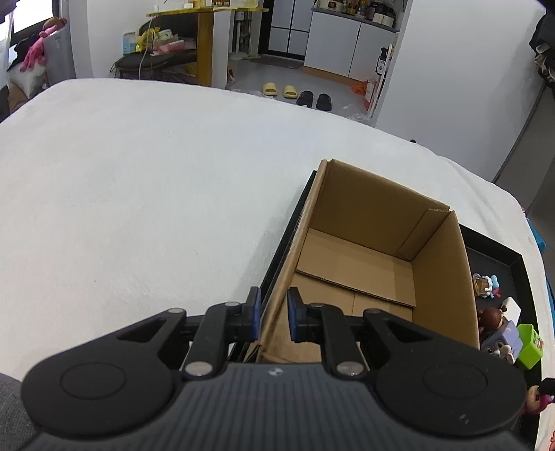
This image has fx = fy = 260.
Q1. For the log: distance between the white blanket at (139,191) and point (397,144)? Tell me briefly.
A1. That's roughly 53.3 cm.

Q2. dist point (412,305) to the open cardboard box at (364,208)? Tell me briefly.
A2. Best guess: 12.0 cm.

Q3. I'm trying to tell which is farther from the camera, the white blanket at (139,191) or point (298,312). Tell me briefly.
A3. The white blanket at (139,191), I'd say.

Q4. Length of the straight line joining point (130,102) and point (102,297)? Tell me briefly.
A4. ~55.1 cm

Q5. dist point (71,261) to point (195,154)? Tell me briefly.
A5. My estimate is 25.5 cm.

